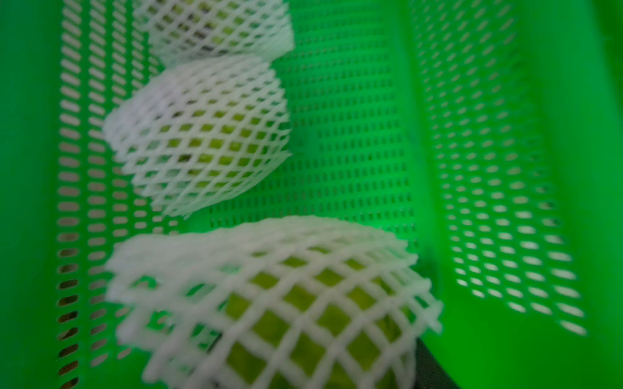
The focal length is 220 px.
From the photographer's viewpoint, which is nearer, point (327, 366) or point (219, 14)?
point (327, 366)

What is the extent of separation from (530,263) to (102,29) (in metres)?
0.276

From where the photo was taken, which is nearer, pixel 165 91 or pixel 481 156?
pixel 165 91

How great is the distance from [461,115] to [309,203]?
0.124 meters

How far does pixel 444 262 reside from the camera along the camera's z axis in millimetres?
170

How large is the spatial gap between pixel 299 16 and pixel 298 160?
0.127 m

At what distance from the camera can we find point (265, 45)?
15.5 centimetres

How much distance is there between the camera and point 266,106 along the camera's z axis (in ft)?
0.429

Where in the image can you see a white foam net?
(286, 303)

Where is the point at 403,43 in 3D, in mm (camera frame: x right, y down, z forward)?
(78, -123, 193)

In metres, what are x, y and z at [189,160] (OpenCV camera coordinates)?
(-0.067, -0.016, 0.116)

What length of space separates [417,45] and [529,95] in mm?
101

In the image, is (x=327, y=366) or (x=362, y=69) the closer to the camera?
(x=327, y=366)

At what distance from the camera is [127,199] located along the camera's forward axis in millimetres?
136

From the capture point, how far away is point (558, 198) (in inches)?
4.04

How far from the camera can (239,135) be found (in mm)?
123

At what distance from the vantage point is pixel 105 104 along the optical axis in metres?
0.130

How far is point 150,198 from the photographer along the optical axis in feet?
0.492
